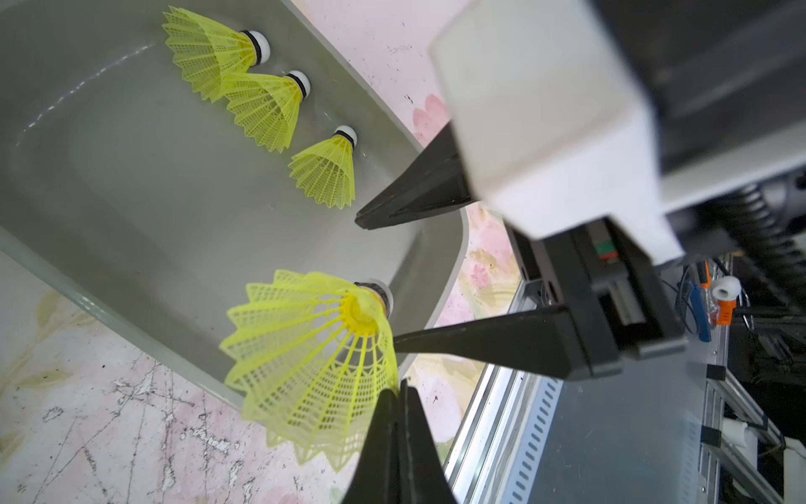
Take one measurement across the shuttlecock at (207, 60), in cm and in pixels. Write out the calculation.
Actual size ≈ 6.0 cm
Endpoints: (198, 92), (219, 23)
Size in pixels = √((219 − 198)² + (92 − 23)²) = 72 px
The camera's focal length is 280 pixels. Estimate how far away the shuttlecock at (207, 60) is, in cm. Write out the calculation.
Depth = focal length × actual size / size in pixels = 280 × 6.0 / 72 = 23.3 cm
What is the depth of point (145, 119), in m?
0.24
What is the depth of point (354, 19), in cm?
35.2
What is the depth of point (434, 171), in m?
0.12
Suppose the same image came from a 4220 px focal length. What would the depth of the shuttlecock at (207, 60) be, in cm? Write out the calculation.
Depth = focal length × actual size / size in pixels = 4220 × 6.0 / 72 = 351.7 cm
